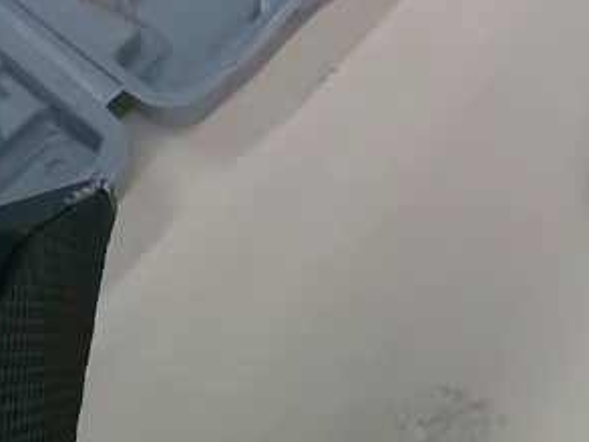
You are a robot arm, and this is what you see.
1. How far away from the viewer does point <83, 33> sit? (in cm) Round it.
24
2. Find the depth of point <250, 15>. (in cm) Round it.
26
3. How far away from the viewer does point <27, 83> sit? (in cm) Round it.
24
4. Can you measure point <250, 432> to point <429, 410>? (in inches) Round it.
2
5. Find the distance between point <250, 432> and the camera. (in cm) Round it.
22
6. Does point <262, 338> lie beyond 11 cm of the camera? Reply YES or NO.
YES
